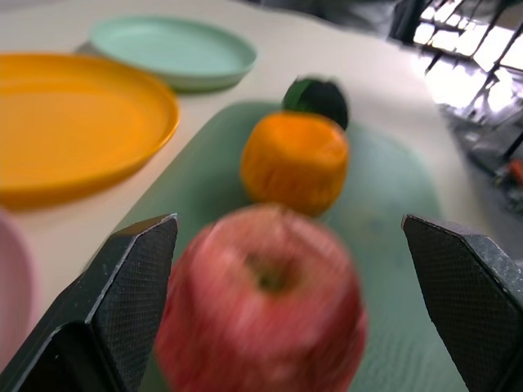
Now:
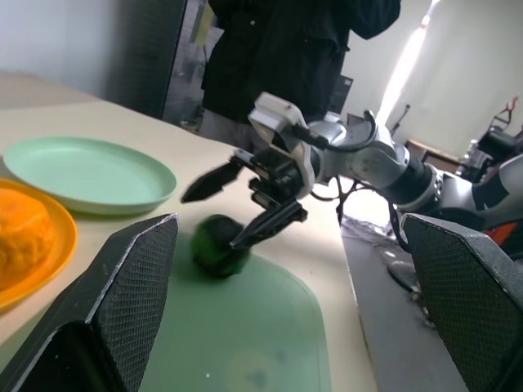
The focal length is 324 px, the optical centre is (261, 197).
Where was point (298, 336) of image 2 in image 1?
[401, 195]
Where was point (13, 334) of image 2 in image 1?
[146, 192]
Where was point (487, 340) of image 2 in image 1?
on the gripper
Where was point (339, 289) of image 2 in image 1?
[438, 155]
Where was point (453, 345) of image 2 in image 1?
on the gripper
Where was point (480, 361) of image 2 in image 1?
on the gripper
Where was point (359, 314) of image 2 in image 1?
[462, 177]
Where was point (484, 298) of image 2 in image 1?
on the gripper
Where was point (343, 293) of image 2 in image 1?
[443, 158]
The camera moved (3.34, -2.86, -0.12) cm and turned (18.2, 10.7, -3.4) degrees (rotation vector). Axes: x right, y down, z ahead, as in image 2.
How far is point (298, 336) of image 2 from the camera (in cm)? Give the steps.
In image 1: (401, 195)
Lens distortion: small
With the camera's turn undone = (401, 195) rotated by (-18.2, -10.7, 3.4) degrees = (336, 305)
Parallax in x = 336 - 298 = 38 px
Pixels from centre = 336 - 261 = 75 px
Depth = (focal length · move right - pixels from centre · move ahead) / parallax = (324 · 3.34 - 75 · (-0.12)) / 38 = (1082.16 - (-9)) / 38 = 1091.16 / 38 = 28.7 cm
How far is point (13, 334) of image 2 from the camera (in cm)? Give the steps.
In image 1: (146, 192)
Lens distortion: too large to triangulate
Depth by eye ≈ 20.2 cm
